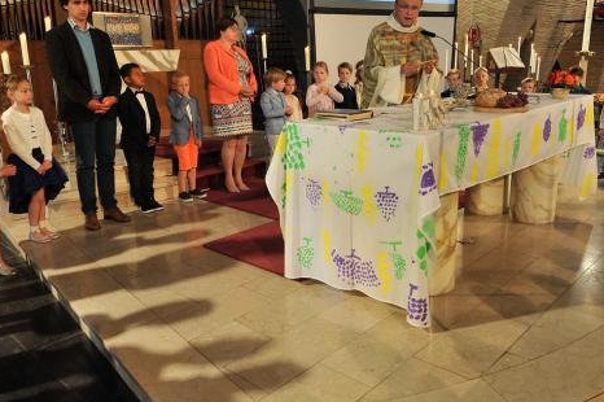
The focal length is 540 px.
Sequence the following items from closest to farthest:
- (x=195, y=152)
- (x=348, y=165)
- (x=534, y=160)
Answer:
1. (x=348, y=165)
2. (x=534, y=160)
3. (x=195, y=152)

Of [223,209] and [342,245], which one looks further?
[223,209]

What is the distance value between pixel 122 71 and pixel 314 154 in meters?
2.68

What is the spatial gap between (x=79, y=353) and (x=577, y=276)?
3.15 m

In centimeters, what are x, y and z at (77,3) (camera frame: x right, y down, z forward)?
(-164, -145, 401)

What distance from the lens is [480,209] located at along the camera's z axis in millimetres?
5007

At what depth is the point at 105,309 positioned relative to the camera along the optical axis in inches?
128

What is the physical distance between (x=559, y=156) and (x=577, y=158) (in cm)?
69

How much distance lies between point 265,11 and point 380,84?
728 cm

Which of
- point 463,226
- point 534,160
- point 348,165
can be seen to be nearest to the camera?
point 348,165

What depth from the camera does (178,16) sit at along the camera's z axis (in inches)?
305

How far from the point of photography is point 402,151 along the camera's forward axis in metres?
2.77

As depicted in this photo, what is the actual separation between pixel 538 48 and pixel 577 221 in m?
8.34

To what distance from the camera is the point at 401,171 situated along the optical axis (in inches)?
110

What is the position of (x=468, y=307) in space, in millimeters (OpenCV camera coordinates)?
(1000, 636, 3190)

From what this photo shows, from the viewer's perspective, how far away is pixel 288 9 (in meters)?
10.2

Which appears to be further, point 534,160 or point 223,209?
point 223,209

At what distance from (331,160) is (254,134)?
242 inches

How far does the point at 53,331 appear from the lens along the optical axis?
10.7ft

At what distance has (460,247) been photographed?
4.20m

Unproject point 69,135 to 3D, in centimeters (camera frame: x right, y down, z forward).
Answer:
(-292, -83, 696)

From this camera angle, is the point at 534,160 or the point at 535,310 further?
the point at 534,160

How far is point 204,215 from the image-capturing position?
5.13 metres
